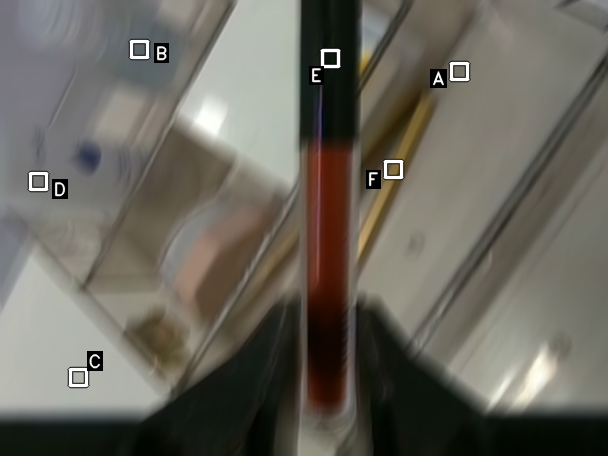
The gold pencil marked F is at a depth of 30.3 centimetres.
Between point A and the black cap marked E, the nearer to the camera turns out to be the black cap marked E.
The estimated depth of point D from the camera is 28.2 centimetres.
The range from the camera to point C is 41.3 centimetres.
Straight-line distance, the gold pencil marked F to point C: 25.6 centimetres.
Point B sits 28.6 centimetres from the camera.
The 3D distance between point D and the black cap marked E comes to 19.7 centimetres.
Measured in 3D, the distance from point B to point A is 14.9 centimetres.
